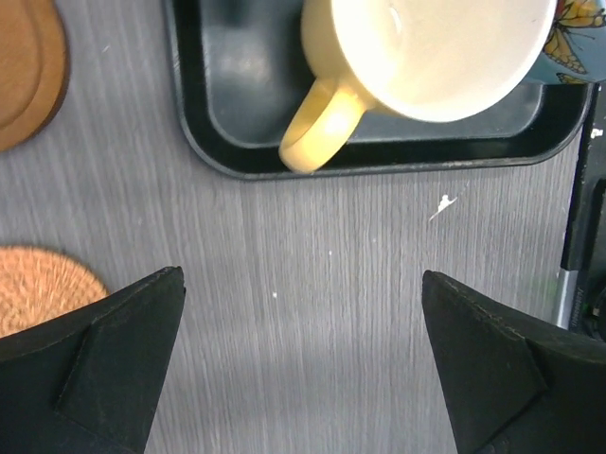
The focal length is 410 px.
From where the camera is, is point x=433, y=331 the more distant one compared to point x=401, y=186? No.
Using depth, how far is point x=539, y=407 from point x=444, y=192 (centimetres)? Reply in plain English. They're about 20.9 centimetres apart.
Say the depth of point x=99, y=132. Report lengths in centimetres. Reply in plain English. About 22.0 centimetres from the camera.
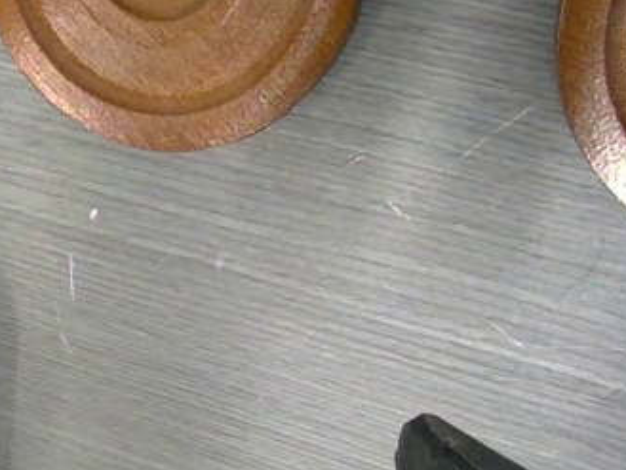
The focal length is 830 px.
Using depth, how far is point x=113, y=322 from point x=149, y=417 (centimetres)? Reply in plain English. They're about 3.8 centimetres apart.
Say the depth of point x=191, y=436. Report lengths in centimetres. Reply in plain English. About 28.1 centimetres from the camera.
